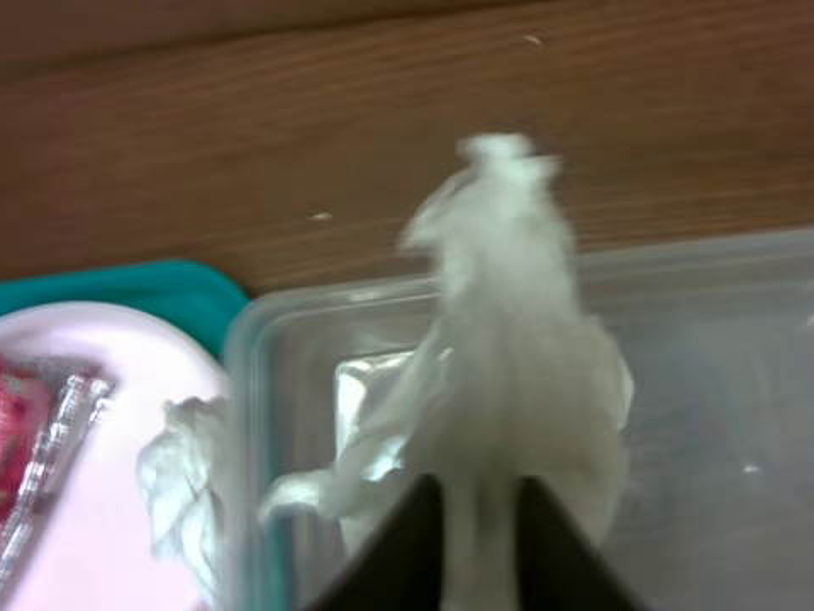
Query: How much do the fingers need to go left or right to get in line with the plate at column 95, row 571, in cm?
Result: left by 18.3
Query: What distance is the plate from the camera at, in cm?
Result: 26.1
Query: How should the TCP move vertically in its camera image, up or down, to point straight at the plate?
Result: down
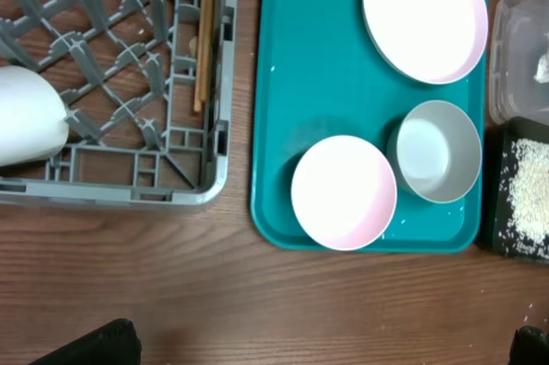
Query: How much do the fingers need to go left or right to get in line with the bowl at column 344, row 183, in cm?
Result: right by 2.0
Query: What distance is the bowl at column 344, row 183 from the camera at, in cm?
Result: 43.2
